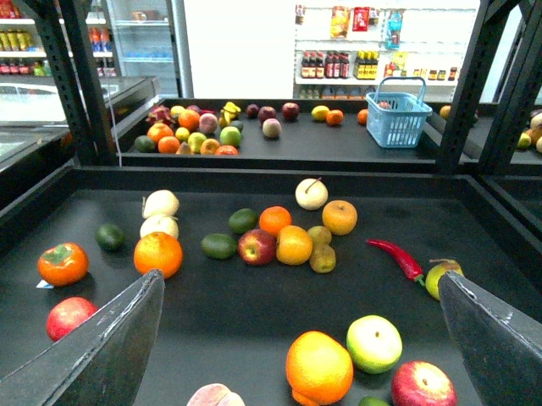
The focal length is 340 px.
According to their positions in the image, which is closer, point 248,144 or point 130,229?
point 130,229

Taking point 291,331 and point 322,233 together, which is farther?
point 322,233

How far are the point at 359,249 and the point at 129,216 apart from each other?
0.599 m

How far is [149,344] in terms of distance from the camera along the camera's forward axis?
0.091 meters

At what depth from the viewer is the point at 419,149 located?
1.288 m

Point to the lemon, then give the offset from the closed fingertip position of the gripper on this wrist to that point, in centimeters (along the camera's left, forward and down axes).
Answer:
(320, 112), offset (-22.5, 148.2, -47.0)

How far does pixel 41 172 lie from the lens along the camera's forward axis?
920 millimetres

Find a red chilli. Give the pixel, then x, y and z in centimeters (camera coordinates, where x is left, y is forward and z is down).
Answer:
(405, 260), at (-28.6, 71.5, 11.3)

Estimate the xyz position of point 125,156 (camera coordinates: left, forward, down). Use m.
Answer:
(0.454, 1.051, -0.157)

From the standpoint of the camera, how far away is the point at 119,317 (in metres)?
0.076

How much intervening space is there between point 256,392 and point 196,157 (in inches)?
28.98

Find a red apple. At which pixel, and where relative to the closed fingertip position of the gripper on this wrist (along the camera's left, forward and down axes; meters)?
(257, 247), offset (0.037, 0.608, 0.062)

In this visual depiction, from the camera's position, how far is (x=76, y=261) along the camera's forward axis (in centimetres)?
66.2

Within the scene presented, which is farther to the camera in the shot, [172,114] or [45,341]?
[172,114]

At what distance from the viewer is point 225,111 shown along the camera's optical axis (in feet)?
5.305

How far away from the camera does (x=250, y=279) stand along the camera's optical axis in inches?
27.49

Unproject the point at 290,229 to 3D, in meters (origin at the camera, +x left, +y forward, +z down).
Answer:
(-0.042, 0.735, 0.049)

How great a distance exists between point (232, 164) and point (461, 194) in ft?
2.240

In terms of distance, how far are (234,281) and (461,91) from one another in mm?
744

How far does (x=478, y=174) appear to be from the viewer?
3.198 ft
